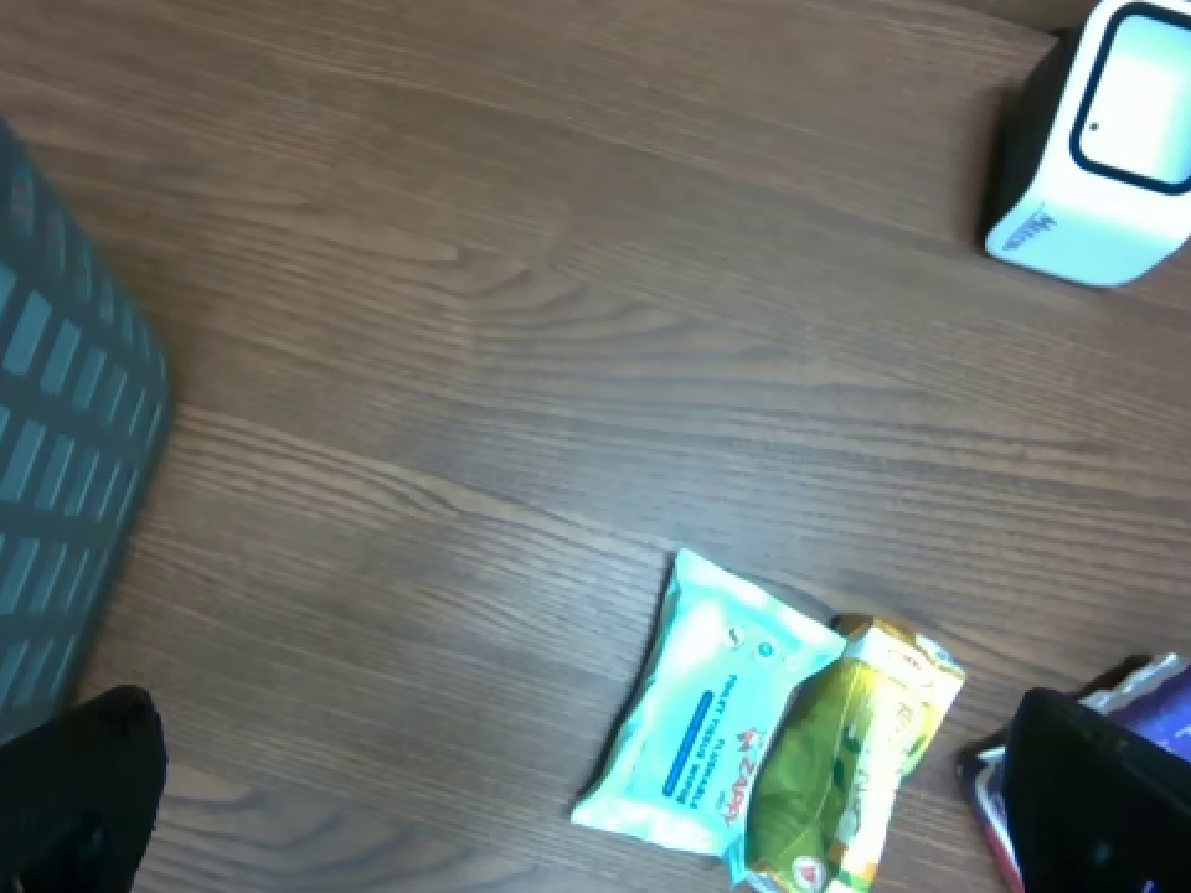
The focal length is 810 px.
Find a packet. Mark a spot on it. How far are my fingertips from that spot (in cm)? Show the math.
Where the fingertips would meet: pixel (564, 735), depth ≈ 9.5 cm
Packet: pixel (735, 648), depth ≈ 37.3 cm
Forward = object depth - fingertip depth = 37.3 - 9.5 = 27.8 cm
Right of the fingertips ≈ 7.6 cm
Down from the fingertips ≈ 5.8 cm
Straight-line distance = √(forward² + right² + down²) = √(27.8² + 7.6² + 5.8²) = 29.4 cm
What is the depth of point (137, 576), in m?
0.381
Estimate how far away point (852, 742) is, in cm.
35.5
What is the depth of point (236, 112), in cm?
43.6
